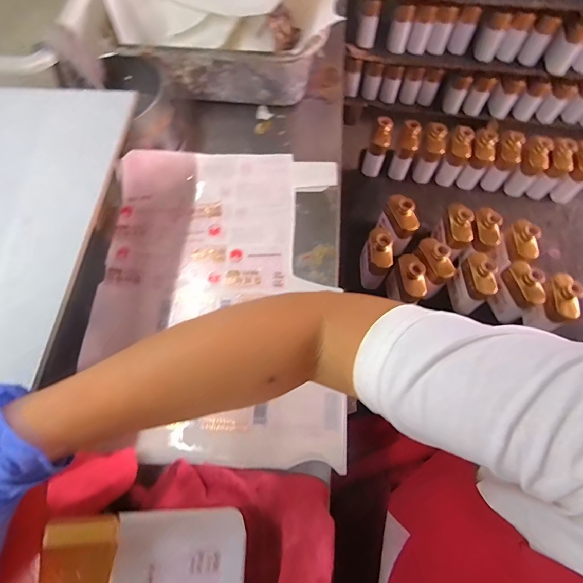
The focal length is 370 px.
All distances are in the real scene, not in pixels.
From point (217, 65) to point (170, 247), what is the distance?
255 mm

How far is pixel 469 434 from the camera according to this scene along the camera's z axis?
0.176 m

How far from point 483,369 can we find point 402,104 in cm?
131.0

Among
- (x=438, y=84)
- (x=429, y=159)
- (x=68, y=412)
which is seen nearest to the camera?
(x=68, y=412)

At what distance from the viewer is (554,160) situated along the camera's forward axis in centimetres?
100.3

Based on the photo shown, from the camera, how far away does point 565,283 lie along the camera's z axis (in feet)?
2.754

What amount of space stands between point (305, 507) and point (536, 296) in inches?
30.55

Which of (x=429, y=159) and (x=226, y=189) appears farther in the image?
(x=429, y=159)

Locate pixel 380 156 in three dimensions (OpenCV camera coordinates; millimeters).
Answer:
(256, -389, 1056)

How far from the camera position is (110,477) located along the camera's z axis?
1.033 feet

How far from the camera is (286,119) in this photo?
1.820ft

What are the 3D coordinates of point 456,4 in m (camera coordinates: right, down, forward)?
(0.461, -0.800, 1.021)

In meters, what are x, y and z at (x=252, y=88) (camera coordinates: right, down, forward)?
(-0.059, -0.305, 0.551)

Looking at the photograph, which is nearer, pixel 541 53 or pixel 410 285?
pixel 410 285

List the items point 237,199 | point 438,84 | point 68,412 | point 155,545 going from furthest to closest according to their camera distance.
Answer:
1. point 438,84
2. point 237,199
3. point 155,545
4. point 68,412

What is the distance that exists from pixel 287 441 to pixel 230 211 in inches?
11.70

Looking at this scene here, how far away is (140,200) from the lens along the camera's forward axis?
0.512m

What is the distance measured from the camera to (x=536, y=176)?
1.036 metres

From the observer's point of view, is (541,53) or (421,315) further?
(541,53)

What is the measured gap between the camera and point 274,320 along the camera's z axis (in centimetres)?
22.8

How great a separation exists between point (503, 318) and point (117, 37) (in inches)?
38.67

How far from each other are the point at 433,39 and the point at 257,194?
0.989m

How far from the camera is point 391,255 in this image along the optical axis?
0.884m
